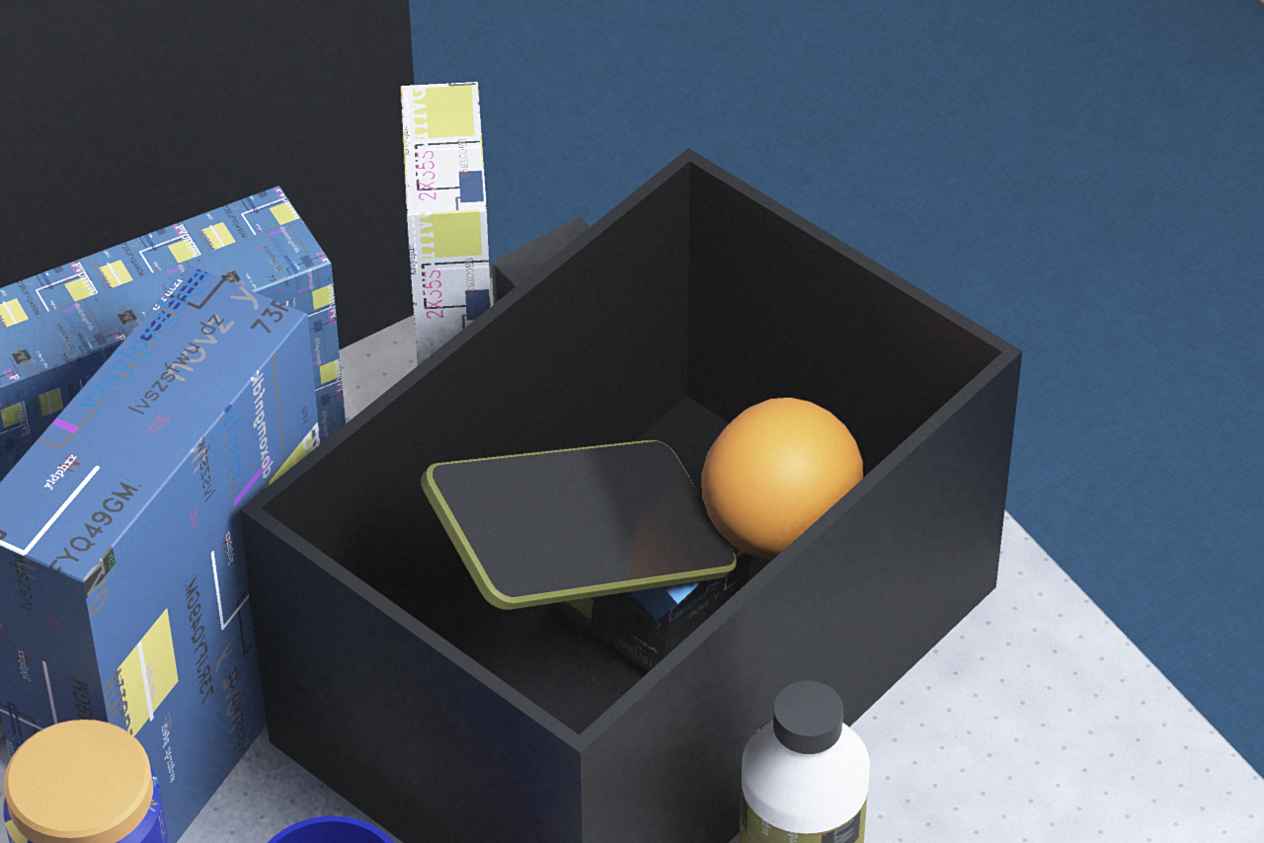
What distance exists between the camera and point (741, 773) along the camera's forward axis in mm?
1684

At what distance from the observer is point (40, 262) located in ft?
7.317

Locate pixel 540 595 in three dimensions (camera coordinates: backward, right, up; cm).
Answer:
(-161.8, -4.0, -7.6)

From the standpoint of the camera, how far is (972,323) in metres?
1.699

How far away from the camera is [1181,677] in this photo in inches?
116.40

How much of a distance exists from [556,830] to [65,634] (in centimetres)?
22.5

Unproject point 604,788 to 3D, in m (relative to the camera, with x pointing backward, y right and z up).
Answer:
(-1.576, -0.011, -0.155)

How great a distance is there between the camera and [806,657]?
1.674 m

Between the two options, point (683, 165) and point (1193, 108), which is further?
point (1193, 108)

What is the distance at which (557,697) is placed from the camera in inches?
69.56

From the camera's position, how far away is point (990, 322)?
10.542ft

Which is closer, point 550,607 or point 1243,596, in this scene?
point 550,607

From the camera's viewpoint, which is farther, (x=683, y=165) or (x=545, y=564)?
(x=683, y=165)

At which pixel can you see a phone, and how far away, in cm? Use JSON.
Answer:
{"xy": [577, 522], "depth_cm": 166.2}

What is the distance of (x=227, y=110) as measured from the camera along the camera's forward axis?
88.11 inches

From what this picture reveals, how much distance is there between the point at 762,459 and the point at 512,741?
192 mm

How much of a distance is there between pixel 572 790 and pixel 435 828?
0.448 ft

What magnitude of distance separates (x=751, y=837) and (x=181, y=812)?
0.267m
